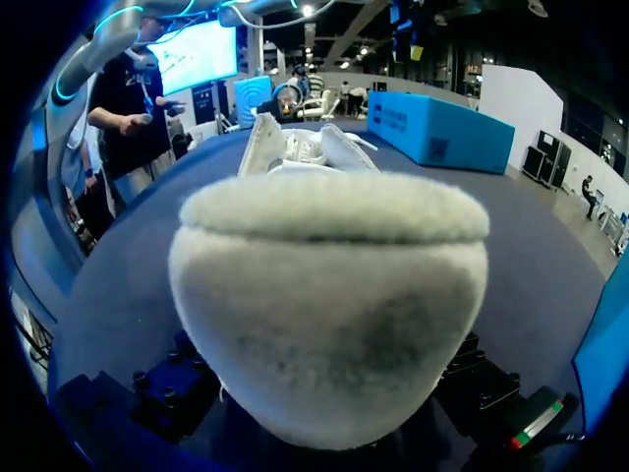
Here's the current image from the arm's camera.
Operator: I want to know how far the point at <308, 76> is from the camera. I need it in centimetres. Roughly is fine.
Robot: 254 cm
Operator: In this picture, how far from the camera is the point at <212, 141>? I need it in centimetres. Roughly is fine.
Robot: 66 cm
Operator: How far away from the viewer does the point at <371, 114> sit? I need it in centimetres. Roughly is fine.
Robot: 55 cm
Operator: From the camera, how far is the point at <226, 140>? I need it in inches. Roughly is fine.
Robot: 25 in
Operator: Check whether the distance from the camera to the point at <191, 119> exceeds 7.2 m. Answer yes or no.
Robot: No
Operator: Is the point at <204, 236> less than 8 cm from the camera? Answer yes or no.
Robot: Yes
